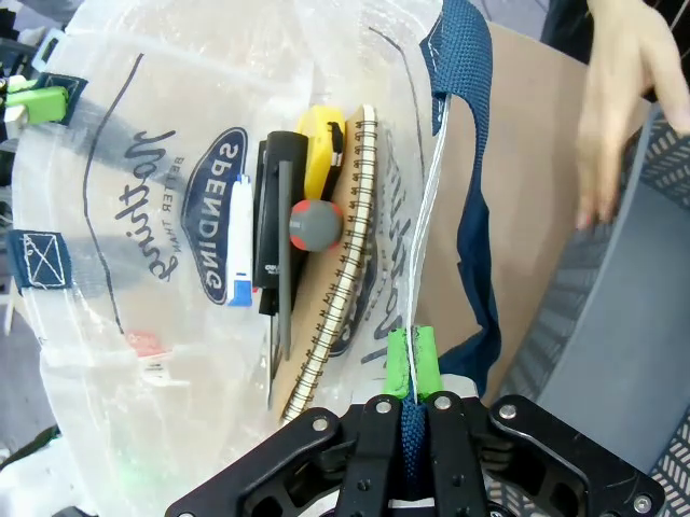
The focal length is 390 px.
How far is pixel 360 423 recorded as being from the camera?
94 mm

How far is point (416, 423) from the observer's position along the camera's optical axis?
98mm

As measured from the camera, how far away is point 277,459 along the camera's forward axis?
8.3cm

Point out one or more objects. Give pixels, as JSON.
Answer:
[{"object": "navy strap", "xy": [475, 237]}]

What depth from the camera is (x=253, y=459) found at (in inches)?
3.23

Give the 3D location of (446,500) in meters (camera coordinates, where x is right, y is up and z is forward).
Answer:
(0.020, -0.046, 0.066)

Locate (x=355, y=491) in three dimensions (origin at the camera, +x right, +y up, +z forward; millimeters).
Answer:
(2, -47, 72)

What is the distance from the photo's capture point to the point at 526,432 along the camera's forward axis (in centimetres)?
8.3

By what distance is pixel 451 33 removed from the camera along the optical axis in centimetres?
12.0

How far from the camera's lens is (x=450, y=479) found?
2.79 inches

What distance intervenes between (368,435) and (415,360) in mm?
40

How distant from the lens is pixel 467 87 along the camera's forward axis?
12.1 centimetres
